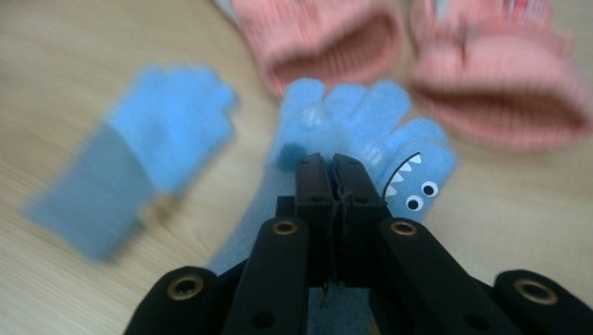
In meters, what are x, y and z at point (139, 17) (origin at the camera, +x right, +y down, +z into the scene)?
(-0.133, -0.127, 0.255)

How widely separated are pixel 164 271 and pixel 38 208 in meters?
0.072

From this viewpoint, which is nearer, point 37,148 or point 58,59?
point 37,148

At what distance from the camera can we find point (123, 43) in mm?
238

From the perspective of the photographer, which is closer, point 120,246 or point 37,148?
point 120,246

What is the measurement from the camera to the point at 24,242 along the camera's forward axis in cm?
15.9

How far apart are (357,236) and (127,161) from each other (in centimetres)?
14.5

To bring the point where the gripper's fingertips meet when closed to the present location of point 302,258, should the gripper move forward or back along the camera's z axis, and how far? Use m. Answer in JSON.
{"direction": "back", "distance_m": 0.054}

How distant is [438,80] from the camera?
172mm

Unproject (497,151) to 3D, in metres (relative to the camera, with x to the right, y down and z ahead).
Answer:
(0.124, -0.010, 0.186)

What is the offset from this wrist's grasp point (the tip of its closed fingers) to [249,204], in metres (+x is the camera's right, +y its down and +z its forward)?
(-0.034, 0.014, 0.052)

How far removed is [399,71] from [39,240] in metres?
0.244

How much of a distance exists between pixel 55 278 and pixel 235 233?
0.092 metres

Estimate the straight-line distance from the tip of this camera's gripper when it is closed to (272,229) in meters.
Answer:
0.047

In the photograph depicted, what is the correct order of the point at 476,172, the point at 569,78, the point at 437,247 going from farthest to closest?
1. the point at 476,172
2. the point at 569,78
3. the point at 437,247

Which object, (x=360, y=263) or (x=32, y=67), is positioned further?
(x=32, y=67)

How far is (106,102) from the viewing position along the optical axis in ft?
0.681

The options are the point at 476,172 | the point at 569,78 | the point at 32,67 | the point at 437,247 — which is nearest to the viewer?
the point at 437,247

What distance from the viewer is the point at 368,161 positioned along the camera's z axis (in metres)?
0.104

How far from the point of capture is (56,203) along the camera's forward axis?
153mm

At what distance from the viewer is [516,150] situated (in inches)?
7.36

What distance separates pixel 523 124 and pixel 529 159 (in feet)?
0.073

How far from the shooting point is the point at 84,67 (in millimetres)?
225

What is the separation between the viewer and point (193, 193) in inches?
6.80

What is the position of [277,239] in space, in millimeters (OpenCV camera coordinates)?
(-4, 15, 65)

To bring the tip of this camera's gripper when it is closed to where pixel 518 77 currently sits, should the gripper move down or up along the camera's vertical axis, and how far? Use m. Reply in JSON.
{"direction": "up", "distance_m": 0.052}

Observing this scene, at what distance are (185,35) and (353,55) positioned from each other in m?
0.139
